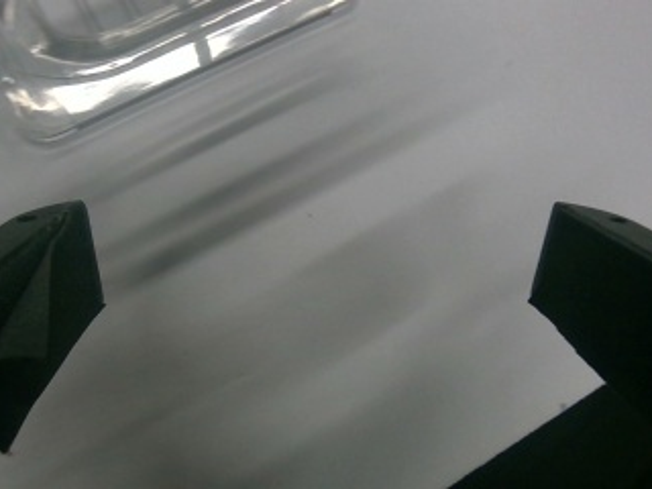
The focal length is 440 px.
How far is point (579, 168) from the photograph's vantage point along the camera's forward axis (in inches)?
5.63

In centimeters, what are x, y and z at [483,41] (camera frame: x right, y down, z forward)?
(4.9, -6.3, 14.0)

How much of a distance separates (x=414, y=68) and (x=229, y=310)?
9.0 centimetres

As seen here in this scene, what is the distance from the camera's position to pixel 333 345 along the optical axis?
0.125 m

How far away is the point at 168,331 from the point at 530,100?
0.421ft

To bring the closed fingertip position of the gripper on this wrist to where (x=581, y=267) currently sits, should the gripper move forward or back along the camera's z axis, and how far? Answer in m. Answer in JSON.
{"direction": "back", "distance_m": 0.025}

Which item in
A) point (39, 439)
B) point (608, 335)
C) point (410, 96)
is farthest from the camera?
point (410, 96)

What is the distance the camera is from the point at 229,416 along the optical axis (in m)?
0.118

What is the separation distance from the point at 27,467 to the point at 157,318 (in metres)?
0.049

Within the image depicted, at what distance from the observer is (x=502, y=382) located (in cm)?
13.5

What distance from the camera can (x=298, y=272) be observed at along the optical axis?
12.4 centimetres

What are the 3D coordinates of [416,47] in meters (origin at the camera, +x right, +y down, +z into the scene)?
(0.027, -0.059, 0.135)

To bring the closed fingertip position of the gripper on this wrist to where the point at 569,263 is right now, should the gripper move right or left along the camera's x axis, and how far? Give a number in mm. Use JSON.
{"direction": "right", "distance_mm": 48}

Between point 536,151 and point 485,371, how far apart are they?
0.069 meters

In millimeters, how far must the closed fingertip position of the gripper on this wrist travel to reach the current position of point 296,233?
18

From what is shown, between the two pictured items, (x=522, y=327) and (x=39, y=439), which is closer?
(x=39, y=439)

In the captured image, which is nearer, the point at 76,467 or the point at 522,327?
the point at 76,467

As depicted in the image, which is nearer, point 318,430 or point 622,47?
point 318,430

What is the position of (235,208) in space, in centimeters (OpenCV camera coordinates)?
(-2.5, -1.0, 12.2)

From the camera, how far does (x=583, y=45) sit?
0.480 feet

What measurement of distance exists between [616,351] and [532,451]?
0.073m

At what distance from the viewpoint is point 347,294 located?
0.126 metres

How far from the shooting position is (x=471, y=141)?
0.137 m

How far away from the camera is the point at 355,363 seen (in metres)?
0.126

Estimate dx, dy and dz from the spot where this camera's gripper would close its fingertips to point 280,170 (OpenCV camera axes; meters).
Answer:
(-0.011, -0.016, 0.017)

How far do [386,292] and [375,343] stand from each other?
1.5 centimetres

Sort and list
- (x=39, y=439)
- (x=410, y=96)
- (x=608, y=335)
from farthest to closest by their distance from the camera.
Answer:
1. (x=410, y=96)
2. (x=39, y=439)
3. (x=608, y=335)
